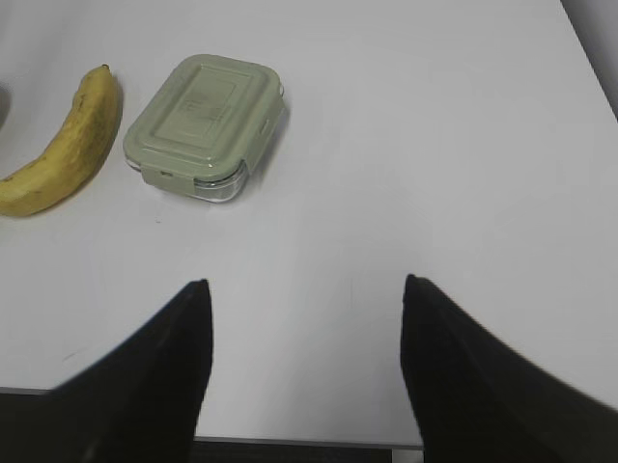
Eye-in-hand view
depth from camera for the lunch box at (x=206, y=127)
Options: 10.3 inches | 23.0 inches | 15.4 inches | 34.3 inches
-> 15.4 inches
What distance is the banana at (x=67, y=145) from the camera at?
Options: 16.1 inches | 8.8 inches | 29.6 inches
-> 16.1 inches
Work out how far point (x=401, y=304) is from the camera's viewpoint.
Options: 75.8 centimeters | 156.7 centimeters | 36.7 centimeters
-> 36.7 centimeters
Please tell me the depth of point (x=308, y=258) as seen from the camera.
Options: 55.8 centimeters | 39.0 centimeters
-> 39.0 centimeters
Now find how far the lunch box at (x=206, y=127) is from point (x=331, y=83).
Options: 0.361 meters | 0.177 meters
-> 0.177 meters
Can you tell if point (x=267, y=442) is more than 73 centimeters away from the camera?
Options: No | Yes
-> No
